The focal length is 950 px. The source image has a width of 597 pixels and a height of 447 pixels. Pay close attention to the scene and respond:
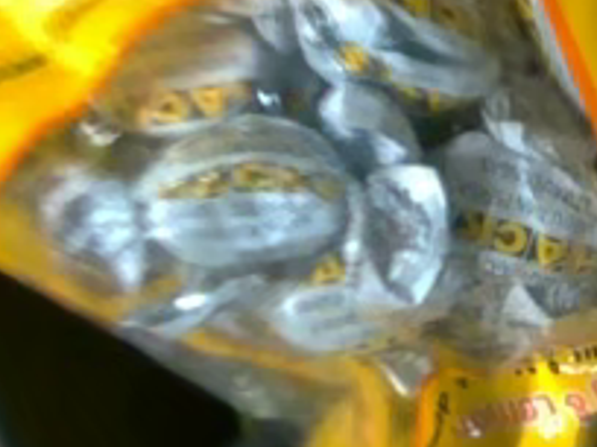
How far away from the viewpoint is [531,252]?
0.12 meters

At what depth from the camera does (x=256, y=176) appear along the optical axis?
0.374 ft

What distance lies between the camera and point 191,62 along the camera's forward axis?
11.5 cm

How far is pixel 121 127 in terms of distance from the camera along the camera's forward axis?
0.387 feet
